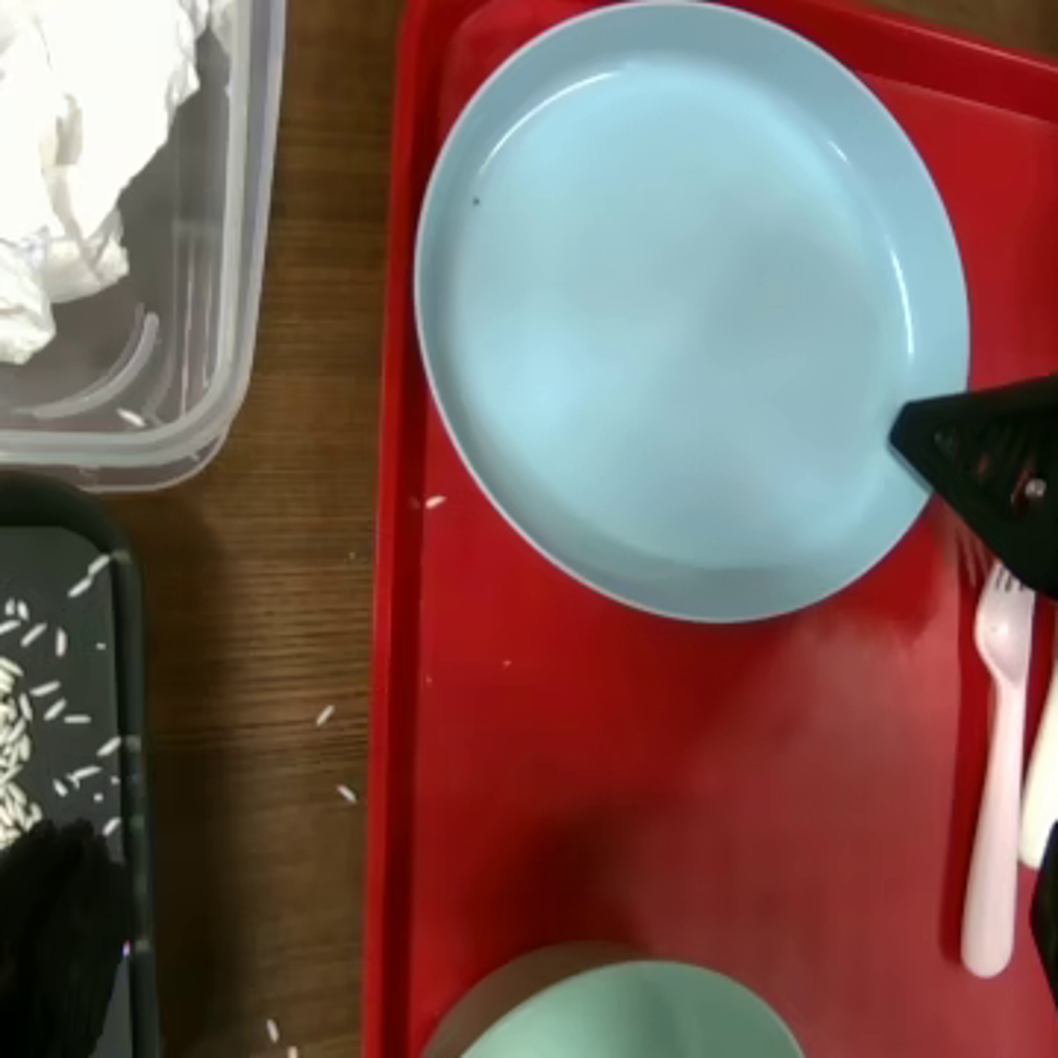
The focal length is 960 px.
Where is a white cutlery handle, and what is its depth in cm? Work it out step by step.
Position in the image: (994, 850)
Edges: (984, 977), (1006, 687)
Size in the image = √((1006 − 984)² + (977 − 687)²) = 291 px
Real size ≈ 10.1 cm
Distance = focal length × real size ÷ size in the image = 960 × 10.1 ÷ 291 = 33.3 cm
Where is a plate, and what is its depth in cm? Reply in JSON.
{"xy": [692, 312], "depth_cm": 29.8}
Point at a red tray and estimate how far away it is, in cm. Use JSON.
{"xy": [674, 789], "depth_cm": 29.7}
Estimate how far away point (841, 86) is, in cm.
30.1
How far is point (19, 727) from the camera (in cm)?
23.3
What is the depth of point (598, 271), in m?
0.29
